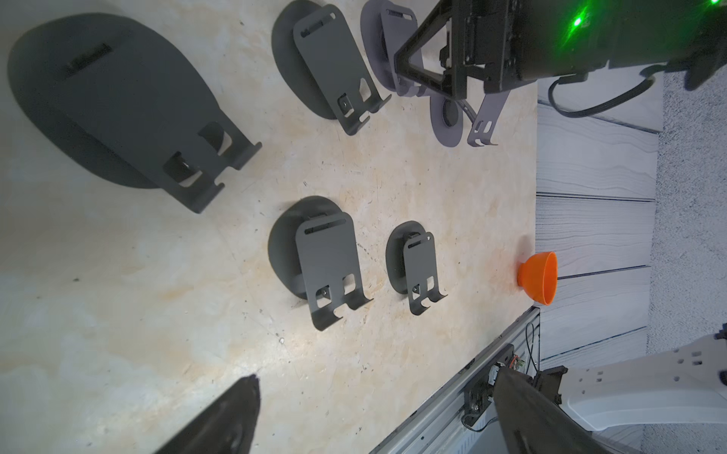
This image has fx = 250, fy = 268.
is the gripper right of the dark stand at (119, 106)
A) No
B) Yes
B)
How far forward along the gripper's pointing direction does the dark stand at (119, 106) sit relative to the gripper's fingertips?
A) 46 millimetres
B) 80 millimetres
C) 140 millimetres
B)
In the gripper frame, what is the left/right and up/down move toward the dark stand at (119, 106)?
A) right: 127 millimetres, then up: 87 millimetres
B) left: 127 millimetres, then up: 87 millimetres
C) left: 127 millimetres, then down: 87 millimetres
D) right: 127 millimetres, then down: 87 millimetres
B)
